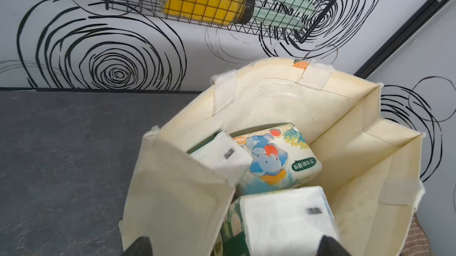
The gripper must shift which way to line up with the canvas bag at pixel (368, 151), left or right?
right

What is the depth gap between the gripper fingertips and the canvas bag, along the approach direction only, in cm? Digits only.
20.4

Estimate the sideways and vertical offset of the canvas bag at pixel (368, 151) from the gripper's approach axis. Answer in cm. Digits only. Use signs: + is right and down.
[18.7, 9.8]

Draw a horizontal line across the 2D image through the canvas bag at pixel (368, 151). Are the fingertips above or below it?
below

